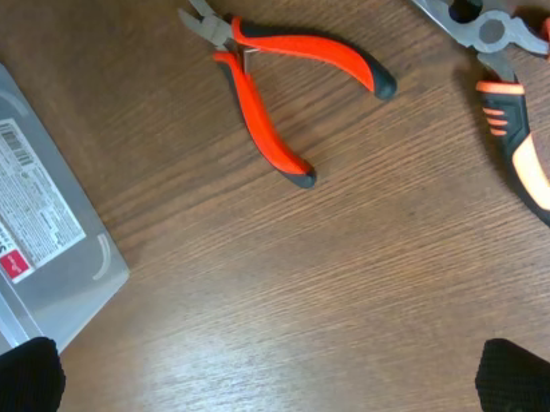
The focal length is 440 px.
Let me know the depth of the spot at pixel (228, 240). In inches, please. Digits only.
10.6
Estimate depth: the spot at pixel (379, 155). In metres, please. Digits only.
0.223
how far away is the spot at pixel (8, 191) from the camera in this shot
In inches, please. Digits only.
8.9
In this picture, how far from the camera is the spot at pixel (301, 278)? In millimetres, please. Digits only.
265
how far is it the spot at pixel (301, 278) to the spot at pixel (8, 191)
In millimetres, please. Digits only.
170
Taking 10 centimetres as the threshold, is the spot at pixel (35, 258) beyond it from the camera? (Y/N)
Y.
